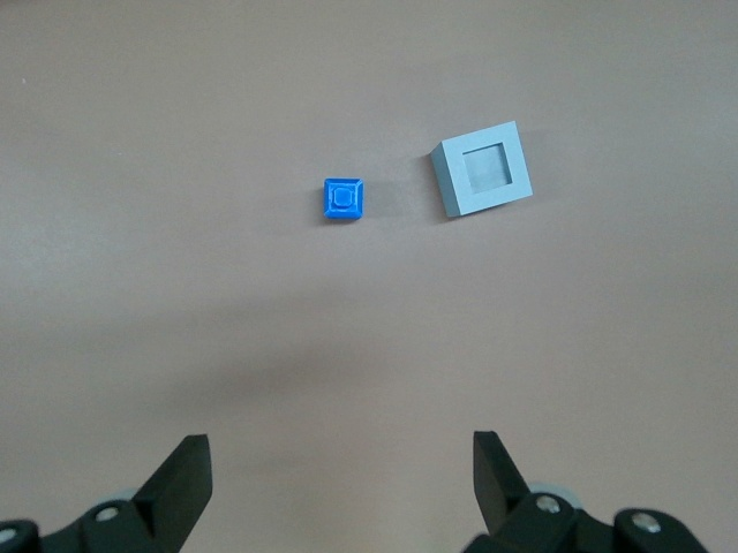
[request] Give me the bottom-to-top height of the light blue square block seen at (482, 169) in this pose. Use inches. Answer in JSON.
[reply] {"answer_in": 3.2}
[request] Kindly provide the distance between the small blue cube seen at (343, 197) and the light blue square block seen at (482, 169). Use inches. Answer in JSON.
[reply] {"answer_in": 6.7}
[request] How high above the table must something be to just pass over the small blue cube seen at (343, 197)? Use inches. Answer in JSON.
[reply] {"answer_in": 2.8}
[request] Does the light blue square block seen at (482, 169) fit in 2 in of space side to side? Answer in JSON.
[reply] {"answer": false}
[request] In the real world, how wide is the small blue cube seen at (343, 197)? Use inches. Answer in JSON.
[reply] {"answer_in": 1.8}
